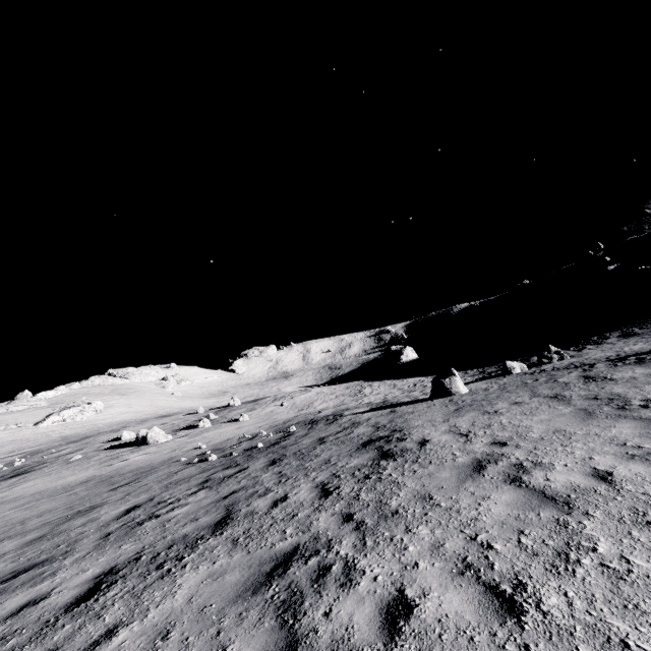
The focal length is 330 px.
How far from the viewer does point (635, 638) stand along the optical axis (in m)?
2.59

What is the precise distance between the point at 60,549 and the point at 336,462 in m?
6.47

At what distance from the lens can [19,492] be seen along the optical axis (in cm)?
1639

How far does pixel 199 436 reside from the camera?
23062mm

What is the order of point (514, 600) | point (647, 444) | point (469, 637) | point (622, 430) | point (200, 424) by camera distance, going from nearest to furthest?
point (469, 637) → point (514, 600) → point (647, 444) → point (622, 430) → point (200, 424)

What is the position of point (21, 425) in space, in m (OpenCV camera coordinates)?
(-45.74, 15.09, 49.03)

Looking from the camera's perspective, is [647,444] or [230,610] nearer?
[230,610]

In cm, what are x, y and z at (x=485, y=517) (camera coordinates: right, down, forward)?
(230, 275, 467)

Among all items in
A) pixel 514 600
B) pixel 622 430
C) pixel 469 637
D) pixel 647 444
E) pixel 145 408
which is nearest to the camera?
pixel 469 637

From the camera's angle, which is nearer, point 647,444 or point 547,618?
point 547,618

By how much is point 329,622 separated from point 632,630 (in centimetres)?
265

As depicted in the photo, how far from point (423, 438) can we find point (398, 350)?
3476 centimetres

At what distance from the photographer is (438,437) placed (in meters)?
8.89

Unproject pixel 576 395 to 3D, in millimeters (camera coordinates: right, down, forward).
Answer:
(7733, 2149, 10039)

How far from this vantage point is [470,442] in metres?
7.94

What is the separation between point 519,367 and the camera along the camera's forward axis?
19.7 metres

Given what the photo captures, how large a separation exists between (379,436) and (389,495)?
4.64 metres

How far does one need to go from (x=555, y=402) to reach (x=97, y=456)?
28.1m

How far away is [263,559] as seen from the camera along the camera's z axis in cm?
485

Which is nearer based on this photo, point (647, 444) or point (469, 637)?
point (469, 637)

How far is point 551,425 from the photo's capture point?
7934 millimetres

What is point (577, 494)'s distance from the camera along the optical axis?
4758 millimetres

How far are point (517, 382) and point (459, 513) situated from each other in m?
12.1
